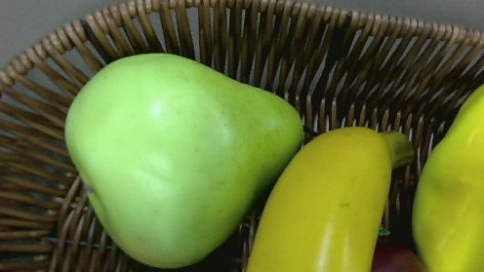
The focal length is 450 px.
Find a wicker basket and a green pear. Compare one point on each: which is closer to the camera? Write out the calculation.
Wicker basket: pixel (28, 239), depth: about 18.8 cm
Green pear: pixel (176, 143), depth: about 14.6 cm
Compare the depths: 14.6 < 18.8
Closer to the camera: green pear
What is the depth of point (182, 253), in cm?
15.2
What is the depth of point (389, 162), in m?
0.167
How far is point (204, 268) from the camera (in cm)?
19.5
